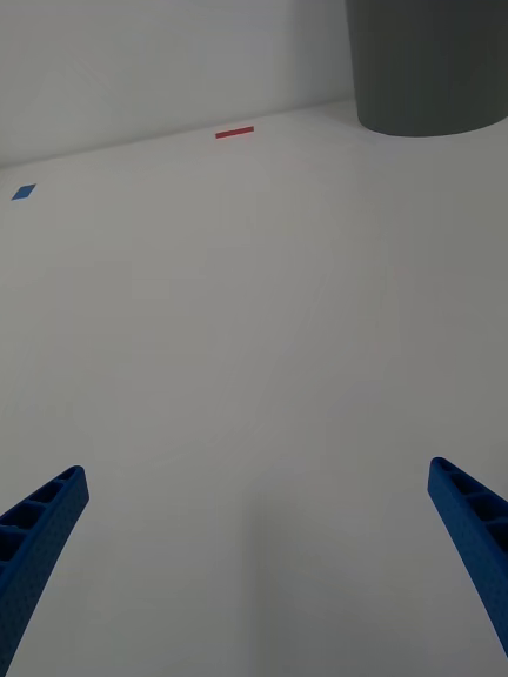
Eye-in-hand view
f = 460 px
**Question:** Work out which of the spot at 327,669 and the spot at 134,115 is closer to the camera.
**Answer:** The closer one is the spot at 327,669.

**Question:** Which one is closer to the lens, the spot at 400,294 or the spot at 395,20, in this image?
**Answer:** The spot at 400,294 is closer.

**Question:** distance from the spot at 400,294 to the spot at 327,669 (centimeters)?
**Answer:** Just about 19.2 cm.

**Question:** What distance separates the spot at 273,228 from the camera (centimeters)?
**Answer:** About 35.4 cm.

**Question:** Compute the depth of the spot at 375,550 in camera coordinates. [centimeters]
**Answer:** 16.3 cm from the camera.

